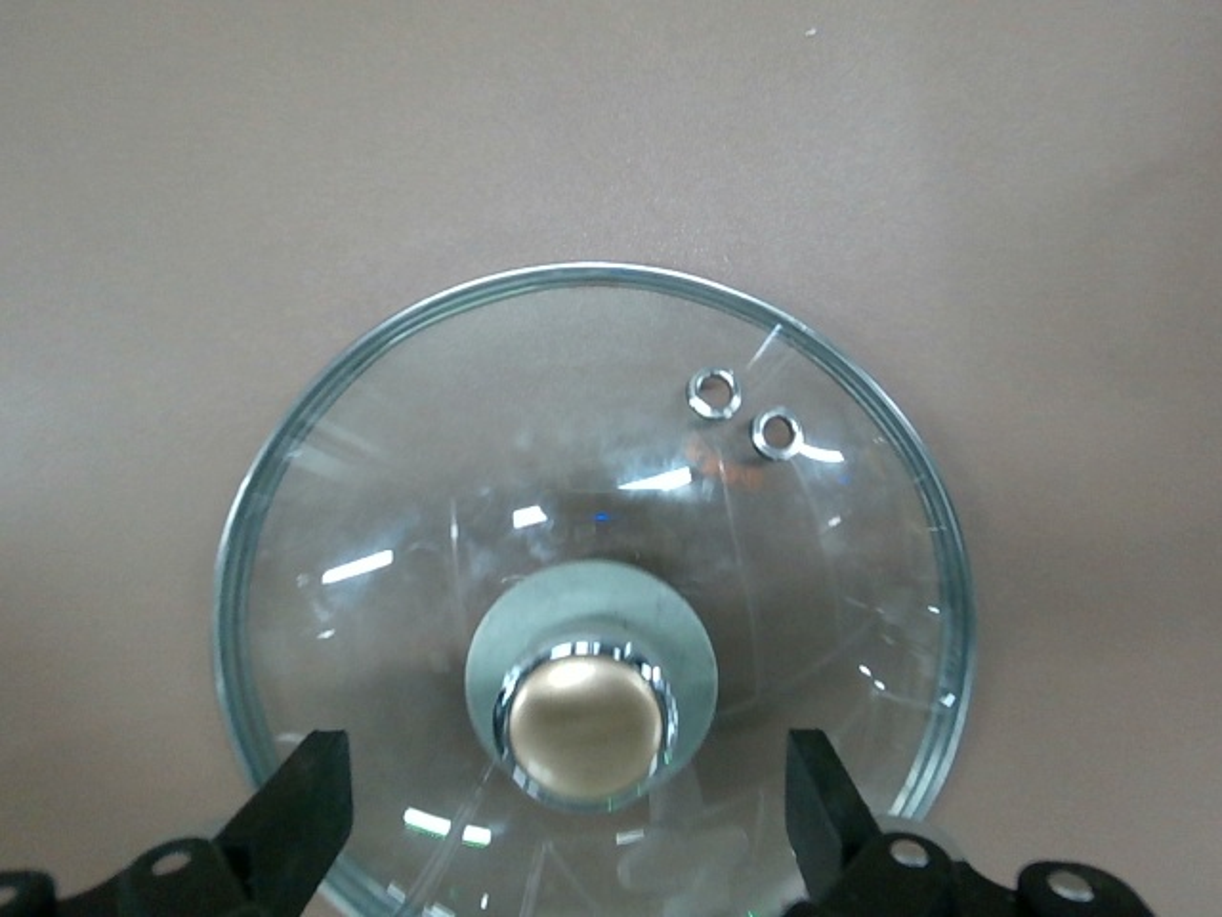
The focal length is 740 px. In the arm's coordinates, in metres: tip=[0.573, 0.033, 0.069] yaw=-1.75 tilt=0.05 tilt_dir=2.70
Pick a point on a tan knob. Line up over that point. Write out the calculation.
Tan knob: pixel (583, 715)
Where the gripper would land: (575, 713)
Offset right in the picture ~ 0.001 m
Offset up in the picture ~ -0.001 m
Picture right, in the arm's axes = (cos(yaw), sin(yaw)) = (cos(-1.75), sin(-1.75)) = (-0.178, -0.984)
Picture up, in the arm's axes = (-sin(yaw), cos(yaw)) = (0.984, -0.178)
Move = offset right * picture right + offset up * picture up = 0.001 * (-0.178, -0.984) + (-0.001) * (0.984, -0.178) = (-0.001, -0.001) m
Target = tip + move = (0.573, 0.033) + (-0.001, -0.001) = (0.572, 0.032) m
Distance to move = sqrt((-0.001)**2 + (-0.001)**2) = 0.001 m
Already lined up (within 0.02 m)? 0.001 < 0.02, so yes
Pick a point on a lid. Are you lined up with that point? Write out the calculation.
Lid: pixel (592, 530)
Where the gripper would land: (575, 713)
Offset right in the picture ~ 0.002 m
Offset up in the picture ~ 0.032 m
Picture right, in the arm's axes = (cos(yaw), sin(yaw)) = (cos(-1.75), sin(-1.75)) = (-0.178, -0.984)
Picture up, in the arm's axes = (-sin(yaw), cos(yaw)) = (0.984, -0.178)
Move = offset right * picture right + offset up * picture up = 0.002 * (-0.178, -0.984) + 0.032 * (0.984, -0.178) = (0.031, -0.008) m
Target = tip + move = (0.573, 0.033) + (0.031, -0.008) = (0.604, 0.025) m
Distance to move = sqrt(0.031**2 + (-0.008)**2) = 0.032 m
Lined up (within 0.02 m)? 0.032 >= 0.02, so no
